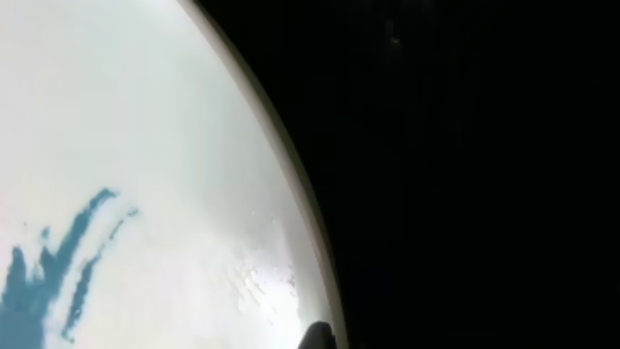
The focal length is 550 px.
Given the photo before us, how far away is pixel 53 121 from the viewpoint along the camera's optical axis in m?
0.108

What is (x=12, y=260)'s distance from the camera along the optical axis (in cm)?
12.2

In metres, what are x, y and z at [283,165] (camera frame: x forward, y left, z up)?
(0.093, 0.004, 0.002)

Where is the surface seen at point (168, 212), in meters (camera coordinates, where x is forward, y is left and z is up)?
(0.103, 0.026, -0.007)

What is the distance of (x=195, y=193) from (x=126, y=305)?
31 mm

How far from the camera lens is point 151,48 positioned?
0.096 meters

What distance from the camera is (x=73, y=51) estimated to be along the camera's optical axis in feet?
0.334

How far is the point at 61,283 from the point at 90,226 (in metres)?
0.017

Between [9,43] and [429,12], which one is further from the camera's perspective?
[9,43]

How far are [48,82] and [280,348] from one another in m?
0.067

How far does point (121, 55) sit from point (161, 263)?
40 millimetres

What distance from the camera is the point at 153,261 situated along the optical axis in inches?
4.24

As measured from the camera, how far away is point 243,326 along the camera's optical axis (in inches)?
4.09

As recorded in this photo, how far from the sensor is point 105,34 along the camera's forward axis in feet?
0.324

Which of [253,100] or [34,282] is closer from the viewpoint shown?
[253,100]

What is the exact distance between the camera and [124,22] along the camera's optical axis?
9.7cm

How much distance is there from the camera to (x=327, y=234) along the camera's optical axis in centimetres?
9.5

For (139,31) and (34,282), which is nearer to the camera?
(139,31)

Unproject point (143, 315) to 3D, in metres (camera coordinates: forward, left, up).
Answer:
(0.112, 0.033, -0.028)
